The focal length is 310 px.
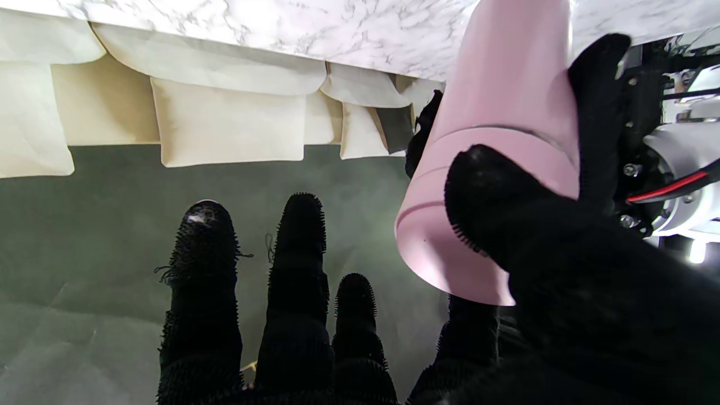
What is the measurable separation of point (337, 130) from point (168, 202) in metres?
0.437

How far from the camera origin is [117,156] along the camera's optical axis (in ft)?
1.576

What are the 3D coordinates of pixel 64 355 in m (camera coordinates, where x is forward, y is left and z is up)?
(0.420, 0.402, -0.208)

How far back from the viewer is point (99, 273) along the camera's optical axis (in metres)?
0.458

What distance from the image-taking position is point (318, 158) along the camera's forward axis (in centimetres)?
79.0

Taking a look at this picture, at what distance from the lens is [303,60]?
689 mm

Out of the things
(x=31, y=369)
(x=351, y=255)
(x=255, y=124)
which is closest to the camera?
(x=31, y=369)

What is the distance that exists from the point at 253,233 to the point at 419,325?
0.779m

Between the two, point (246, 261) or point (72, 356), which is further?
point (246, 261)

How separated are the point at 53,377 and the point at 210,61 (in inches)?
21.24

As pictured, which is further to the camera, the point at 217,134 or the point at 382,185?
the point at 382,185

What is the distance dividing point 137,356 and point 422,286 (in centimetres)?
93.2

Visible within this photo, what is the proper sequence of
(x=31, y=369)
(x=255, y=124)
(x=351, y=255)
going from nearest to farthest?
1. (x=31, y=369)
2. (x=255, y=124)
3. (x=351, y=255)

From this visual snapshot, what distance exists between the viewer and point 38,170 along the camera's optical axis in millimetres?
406

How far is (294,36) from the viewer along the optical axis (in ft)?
1.455

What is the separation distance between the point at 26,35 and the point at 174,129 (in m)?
0.205

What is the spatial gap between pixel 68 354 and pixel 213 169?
356 mm

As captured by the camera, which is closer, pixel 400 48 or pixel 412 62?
pixel 400 48

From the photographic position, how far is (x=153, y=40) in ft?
1.588

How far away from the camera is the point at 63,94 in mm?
425

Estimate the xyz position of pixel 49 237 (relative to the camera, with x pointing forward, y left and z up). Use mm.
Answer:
(415, 415, -42)

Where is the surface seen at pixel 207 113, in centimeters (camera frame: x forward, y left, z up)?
(57.4, 27.1, 17.5)

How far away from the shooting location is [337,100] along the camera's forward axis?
79.3 centimetres
